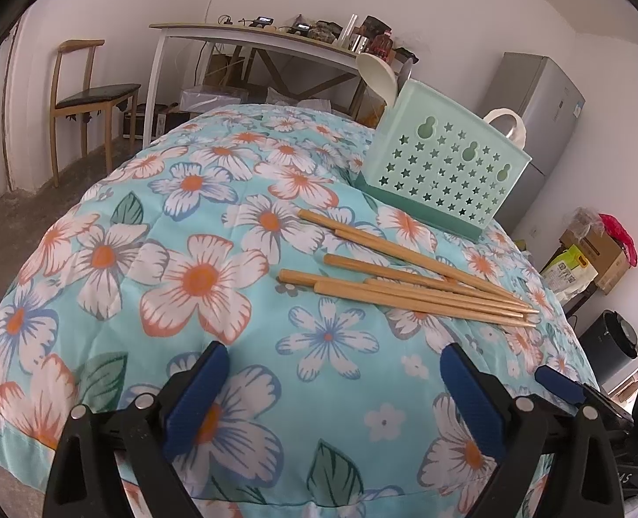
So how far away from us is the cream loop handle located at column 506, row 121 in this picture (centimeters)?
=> 22.9
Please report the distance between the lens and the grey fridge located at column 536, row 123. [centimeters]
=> 129.5
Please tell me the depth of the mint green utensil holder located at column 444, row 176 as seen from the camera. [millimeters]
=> 258
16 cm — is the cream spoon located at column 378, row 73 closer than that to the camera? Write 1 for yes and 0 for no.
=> 0
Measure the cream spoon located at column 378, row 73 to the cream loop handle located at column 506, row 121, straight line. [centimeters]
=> 16.1
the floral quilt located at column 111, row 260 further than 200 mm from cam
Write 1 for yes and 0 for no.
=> 0
